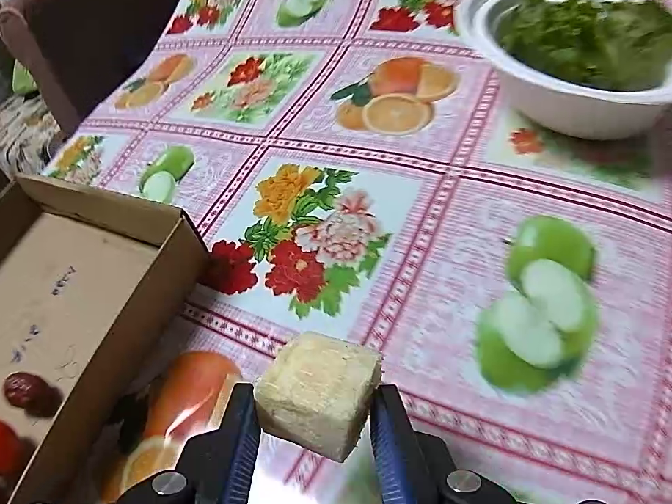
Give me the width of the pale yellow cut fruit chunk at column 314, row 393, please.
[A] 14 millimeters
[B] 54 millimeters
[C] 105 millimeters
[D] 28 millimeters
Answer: D
